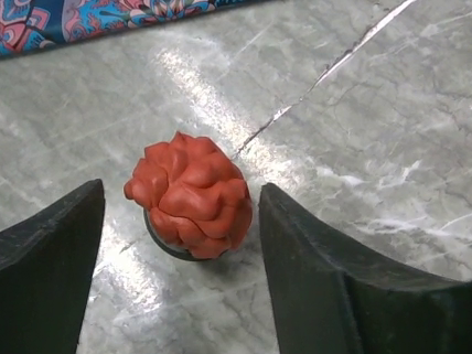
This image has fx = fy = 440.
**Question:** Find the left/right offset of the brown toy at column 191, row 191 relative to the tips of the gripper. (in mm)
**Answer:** right by 5

